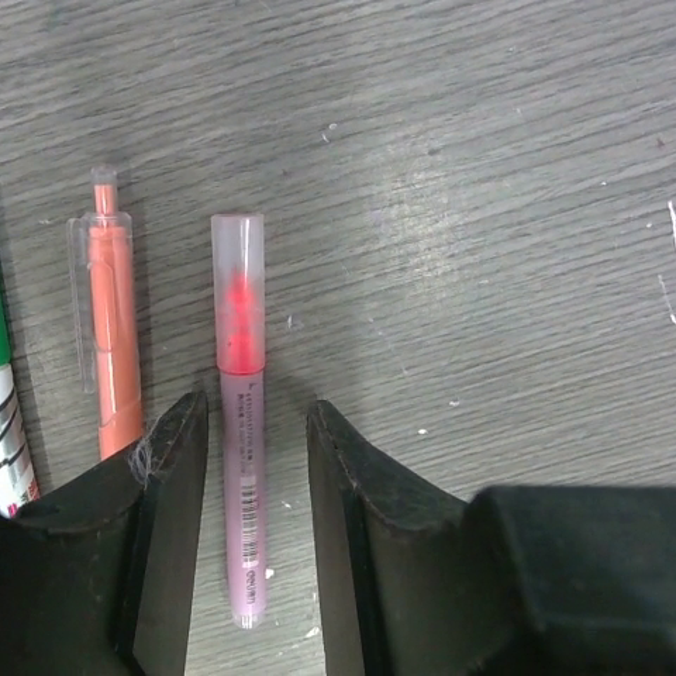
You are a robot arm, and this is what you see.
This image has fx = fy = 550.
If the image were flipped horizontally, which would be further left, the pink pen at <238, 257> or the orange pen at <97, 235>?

The pink pen.

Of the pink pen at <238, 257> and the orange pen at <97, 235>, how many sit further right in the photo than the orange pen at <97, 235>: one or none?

One.

